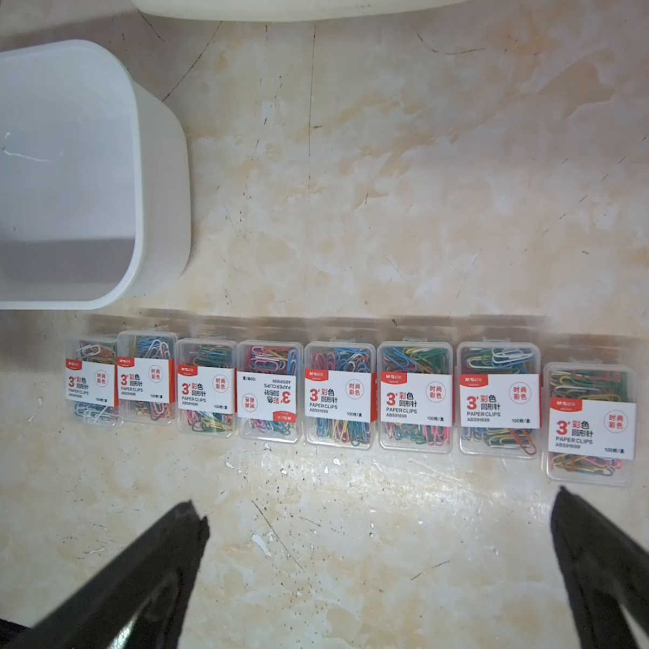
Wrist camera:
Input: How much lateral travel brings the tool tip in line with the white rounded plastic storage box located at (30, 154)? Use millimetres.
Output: Left: 314 millimetres.
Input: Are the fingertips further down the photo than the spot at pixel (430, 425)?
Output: Yes.
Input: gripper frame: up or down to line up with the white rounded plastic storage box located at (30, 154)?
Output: Up.
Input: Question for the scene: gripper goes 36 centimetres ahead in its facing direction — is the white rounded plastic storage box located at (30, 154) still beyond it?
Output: No.
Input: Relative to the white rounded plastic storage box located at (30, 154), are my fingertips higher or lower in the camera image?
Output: Lower.
